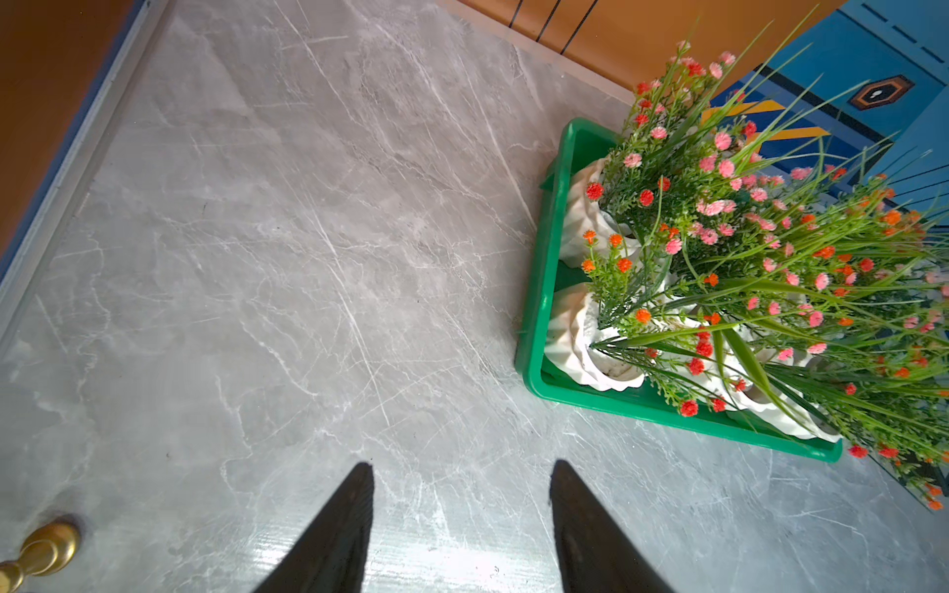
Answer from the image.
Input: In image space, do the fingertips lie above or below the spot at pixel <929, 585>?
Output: In the photo, the fingertips are above the spot at pixel <929, 585>.
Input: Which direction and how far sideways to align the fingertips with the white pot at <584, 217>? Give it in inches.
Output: Maybe 4.2 in to the right.
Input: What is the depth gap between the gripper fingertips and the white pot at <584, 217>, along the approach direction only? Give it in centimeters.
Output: Looks like 22.8 cm.
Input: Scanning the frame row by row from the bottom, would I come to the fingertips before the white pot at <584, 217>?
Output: Yes.
